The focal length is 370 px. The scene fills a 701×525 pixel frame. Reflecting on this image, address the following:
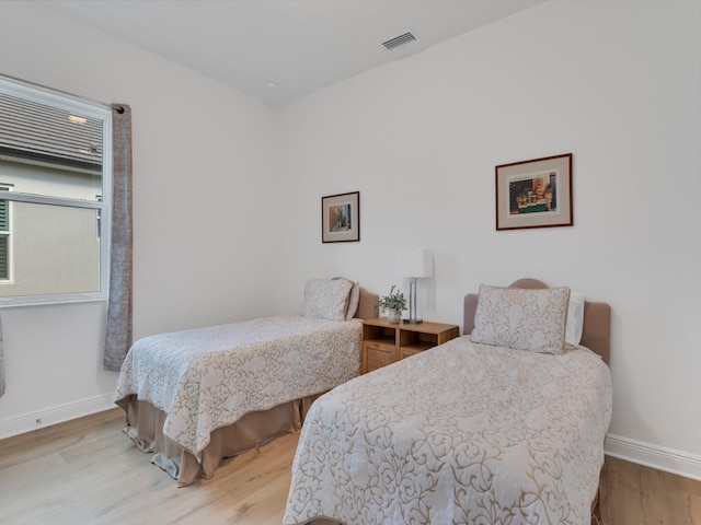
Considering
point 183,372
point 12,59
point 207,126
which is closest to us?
point 183,372

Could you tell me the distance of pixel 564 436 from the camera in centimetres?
116

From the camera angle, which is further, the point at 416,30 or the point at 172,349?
the point at 416,30

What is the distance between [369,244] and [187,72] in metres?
2.34

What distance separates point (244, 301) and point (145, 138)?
70.6 inches

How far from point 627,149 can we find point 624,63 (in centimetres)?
53

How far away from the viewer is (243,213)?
13.0 ft

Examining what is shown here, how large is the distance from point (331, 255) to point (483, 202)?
161 cm

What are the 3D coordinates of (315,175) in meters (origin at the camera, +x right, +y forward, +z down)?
(-0.37, 3.92, -0.92)

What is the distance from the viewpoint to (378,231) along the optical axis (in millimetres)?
3412

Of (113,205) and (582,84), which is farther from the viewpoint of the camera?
(113,205)

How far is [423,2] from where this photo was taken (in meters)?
2.52

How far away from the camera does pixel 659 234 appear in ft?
7.05

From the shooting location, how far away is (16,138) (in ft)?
8.48

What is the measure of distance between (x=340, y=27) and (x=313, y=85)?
1007mm

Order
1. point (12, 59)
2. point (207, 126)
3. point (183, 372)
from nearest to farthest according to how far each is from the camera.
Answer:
point (183, 372) → point (12, 59) → point (207, 126)

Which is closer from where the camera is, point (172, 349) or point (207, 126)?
point (172, 349)

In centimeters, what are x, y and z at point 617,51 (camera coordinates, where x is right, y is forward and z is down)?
(165, 228, -130)

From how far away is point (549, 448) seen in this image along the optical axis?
3.55 feet

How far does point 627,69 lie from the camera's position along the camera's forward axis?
2.25m

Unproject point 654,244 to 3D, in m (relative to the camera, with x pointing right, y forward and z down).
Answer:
(1.78, 2.17, -0.11)

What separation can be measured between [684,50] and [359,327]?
271cm

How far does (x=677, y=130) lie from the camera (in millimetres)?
2104
